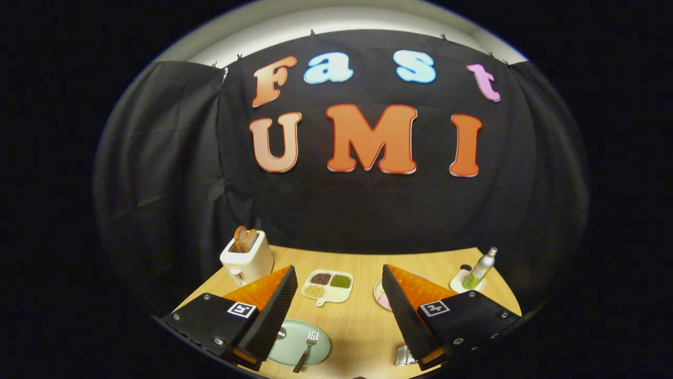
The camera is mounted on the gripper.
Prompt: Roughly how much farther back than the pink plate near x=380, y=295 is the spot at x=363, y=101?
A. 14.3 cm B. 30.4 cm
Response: A

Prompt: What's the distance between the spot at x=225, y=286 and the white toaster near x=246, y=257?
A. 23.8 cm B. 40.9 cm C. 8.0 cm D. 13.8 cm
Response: A

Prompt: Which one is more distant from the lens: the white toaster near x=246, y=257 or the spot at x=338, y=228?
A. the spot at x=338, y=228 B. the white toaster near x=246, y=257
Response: A

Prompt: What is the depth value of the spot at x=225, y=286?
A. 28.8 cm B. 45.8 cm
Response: B

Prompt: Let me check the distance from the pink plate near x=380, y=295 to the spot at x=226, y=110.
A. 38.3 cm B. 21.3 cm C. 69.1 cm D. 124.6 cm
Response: D

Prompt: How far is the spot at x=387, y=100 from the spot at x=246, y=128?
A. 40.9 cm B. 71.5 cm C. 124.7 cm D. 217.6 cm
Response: B

